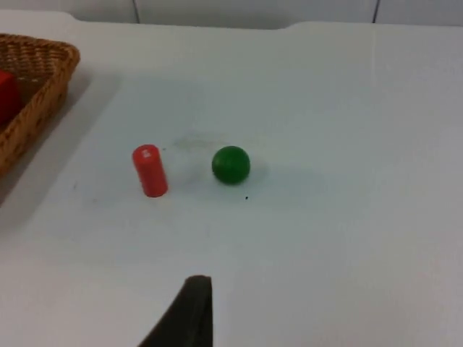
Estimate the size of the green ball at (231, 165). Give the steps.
Actual span: about 4.2 cm
Opposite edges: (231, 146), (231, 183)
Apparent span = 183 - 146 = 37 px
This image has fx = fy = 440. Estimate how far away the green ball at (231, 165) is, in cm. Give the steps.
Depth = focal length * actual span / apparent span = 440 * 4.2 / 37 = 49.9 cm
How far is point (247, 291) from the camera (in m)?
0.421
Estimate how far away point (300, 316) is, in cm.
40.2
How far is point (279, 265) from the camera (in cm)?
43.7
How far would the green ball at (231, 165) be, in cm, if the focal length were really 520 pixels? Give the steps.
Depth = focal length * actual span / apparent span = 520 * 4.2 / 37 = 59.0 cm
